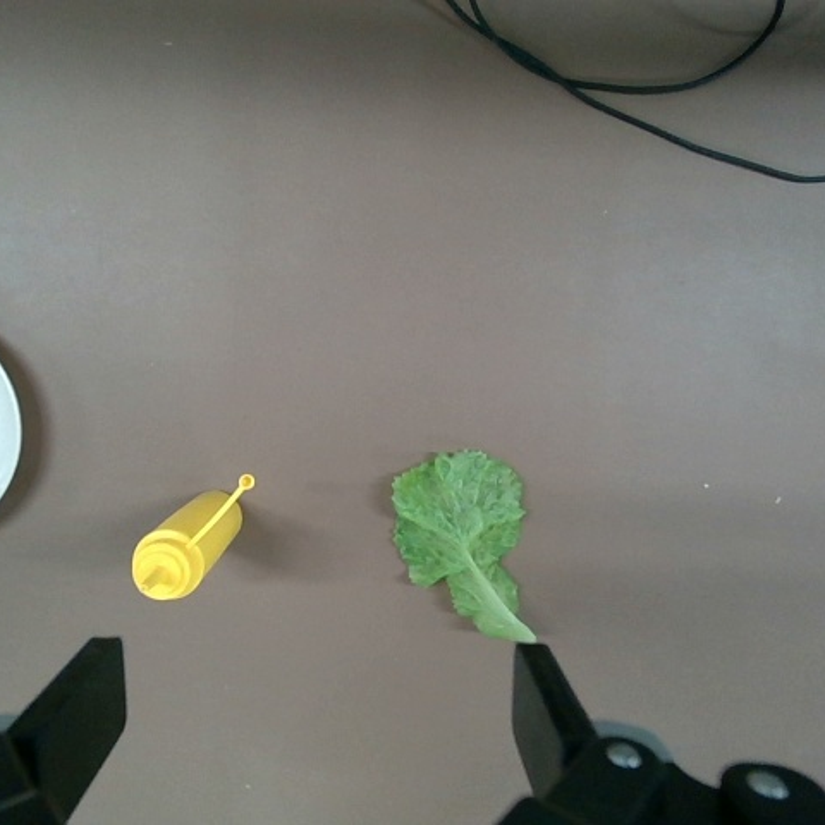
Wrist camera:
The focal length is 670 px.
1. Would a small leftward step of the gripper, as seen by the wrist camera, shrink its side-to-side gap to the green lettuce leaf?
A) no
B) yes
A
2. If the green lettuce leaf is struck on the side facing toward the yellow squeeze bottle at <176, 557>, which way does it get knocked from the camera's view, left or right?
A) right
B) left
A
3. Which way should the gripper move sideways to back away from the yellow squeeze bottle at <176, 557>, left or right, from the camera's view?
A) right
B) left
A
